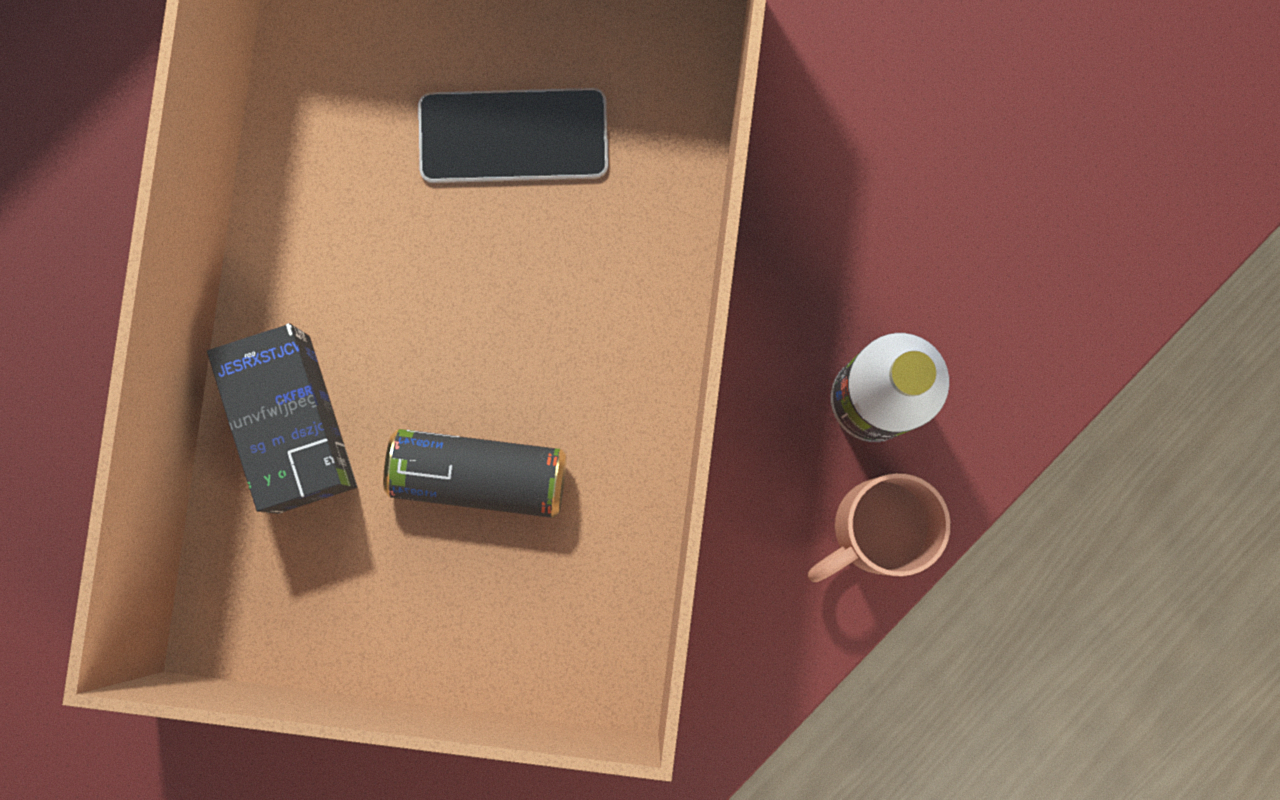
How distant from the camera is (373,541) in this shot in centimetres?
140.7

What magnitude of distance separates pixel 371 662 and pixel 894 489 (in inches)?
16.80

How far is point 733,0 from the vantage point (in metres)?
1.44

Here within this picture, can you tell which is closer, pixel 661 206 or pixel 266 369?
pixel 266 369

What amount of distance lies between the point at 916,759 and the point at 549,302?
3.362 feet

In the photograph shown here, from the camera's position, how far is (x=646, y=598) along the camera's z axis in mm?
1403

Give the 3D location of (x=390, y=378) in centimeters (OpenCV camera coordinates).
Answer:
(-19.5, -1.7, 141.7)

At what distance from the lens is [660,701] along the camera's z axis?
1396 mm

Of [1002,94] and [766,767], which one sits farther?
[766,767]

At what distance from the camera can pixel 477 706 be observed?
54.97 inches

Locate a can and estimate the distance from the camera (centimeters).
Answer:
[474, 473], 135.8 centimeters

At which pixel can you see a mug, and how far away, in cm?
(888, 528), 140.6 cm

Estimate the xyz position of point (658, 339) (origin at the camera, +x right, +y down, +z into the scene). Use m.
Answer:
(0.014, -0.047, 1.419)

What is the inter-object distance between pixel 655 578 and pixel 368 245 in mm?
345

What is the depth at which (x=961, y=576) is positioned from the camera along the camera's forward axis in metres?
2.23

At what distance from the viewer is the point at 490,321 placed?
1.42m

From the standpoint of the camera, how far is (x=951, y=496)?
141.2cm

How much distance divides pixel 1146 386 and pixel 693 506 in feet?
3.97

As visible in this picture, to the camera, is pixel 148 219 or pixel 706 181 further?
pixel 706 181
